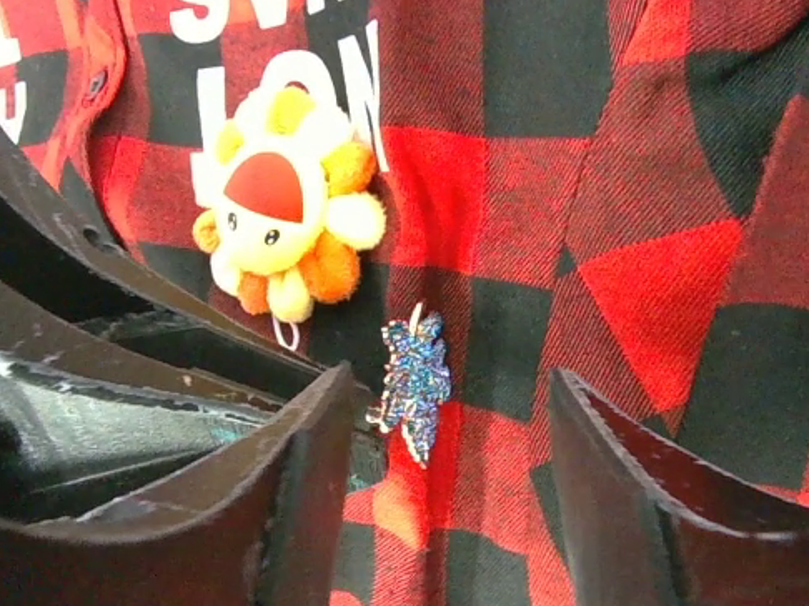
The side of the gripper that the garment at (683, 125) is on is the right.
Projected onto the approach axis, the distance from the fingertips to the garment comes to 3.7 cm.
In the gripper's forward direction, the gap from the tips to the small silvery snowflake pin measures 1.6 cm.
With respect to the gripper tips, the lateral displacement of the small silvery snowflake pin is 0.9 cm left.
